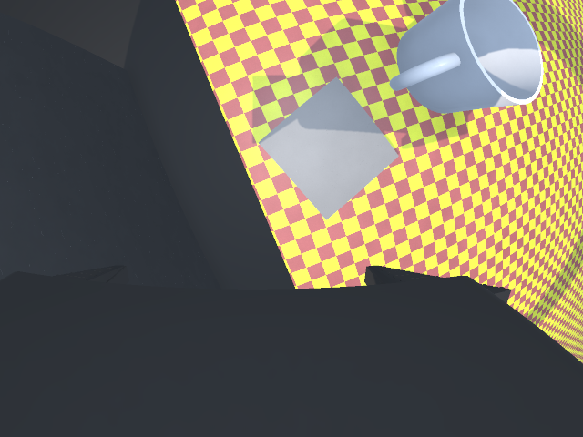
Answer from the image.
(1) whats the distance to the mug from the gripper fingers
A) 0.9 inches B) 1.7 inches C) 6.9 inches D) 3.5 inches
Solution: C) 6.9 inches
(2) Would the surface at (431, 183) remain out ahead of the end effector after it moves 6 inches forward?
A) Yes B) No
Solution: B) No
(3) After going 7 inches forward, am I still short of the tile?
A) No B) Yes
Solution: A) No
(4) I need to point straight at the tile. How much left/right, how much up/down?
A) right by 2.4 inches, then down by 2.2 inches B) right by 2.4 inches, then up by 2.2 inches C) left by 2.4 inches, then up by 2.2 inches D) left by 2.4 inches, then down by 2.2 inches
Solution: B) right by 2.4 inches, then up by 2.2 inches
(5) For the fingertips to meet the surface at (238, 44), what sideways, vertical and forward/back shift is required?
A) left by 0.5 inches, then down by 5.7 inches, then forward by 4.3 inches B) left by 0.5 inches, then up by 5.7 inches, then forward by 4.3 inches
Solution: B) left by 0.5 inches, then up by 5.7 inches, then forward by 4.3 inches
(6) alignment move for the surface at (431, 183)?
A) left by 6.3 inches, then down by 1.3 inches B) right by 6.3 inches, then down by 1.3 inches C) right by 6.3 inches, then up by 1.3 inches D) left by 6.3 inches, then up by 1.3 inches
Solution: C) right by 6.3 inches, then up by 1.3 inches
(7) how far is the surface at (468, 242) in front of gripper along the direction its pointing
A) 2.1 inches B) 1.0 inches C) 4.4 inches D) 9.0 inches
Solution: C) 4.4 inches
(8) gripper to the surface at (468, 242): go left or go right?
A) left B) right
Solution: B) right
